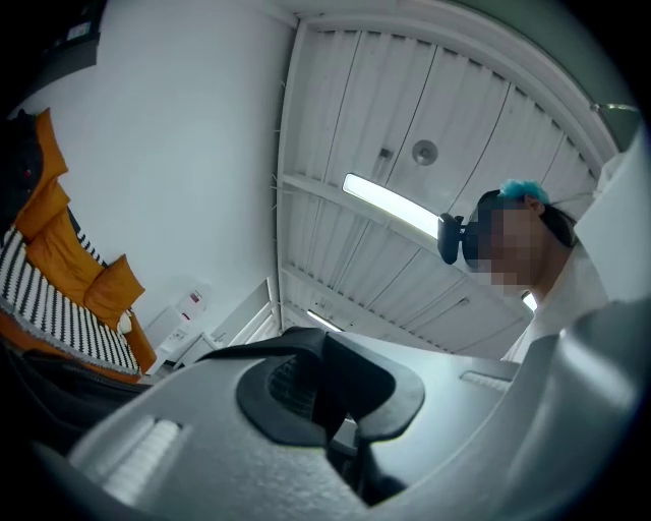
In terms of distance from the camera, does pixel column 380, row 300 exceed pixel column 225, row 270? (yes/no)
Yes
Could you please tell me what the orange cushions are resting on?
A sofa with a patterned throw
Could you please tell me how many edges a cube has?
Twelve edges
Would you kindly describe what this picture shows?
A wide-angle view looks up past a grey gripper at a room with a white ribbed ceiling, a couch with cushions, and a person with a blurred face wearing a dark device on their head.
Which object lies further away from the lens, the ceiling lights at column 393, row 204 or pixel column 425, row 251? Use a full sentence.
Depth comparison of the ceiling lights at column 393, row 204 and pixel column 425, row 251: the farther is pixel column 425, row 251.
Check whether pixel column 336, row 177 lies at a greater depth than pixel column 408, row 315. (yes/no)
No
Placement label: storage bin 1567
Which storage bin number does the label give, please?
1567
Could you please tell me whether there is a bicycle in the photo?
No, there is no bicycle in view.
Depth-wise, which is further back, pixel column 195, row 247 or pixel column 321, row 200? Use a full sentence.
Of pixel column 195, row 247 and pixel column 321, row 200, the more remote from the camera is pixel column 321, row 200.
